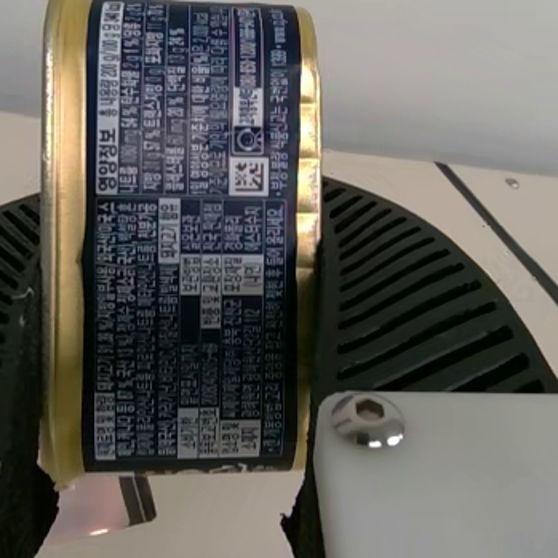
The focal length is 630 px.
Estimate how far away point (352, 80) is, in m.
0.569
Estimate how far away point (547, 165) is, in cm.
75.6
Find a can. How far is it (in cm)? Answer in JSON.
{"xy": [181, 183], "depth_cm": 10.4}
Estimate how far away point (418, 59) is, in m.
0.572
